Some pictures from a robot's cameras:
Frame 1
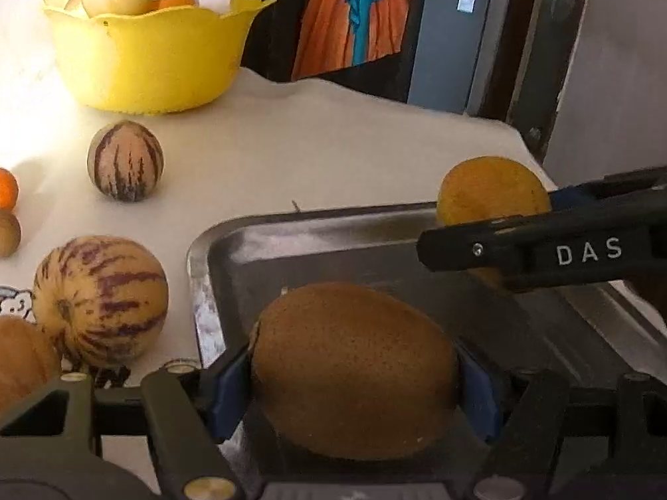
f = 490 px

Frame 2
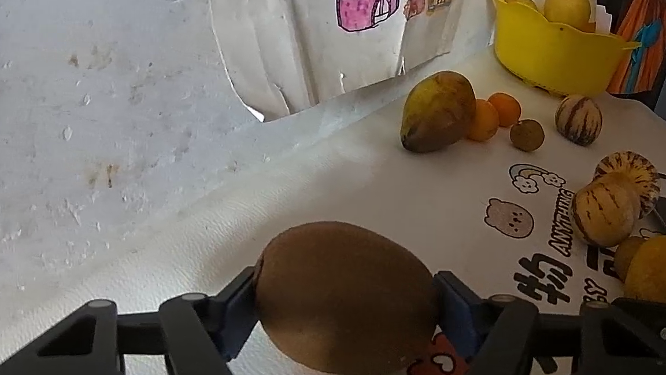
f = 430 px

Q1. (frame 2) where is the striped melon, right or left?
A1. right

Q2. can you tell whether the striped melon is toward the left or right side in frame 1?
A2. left

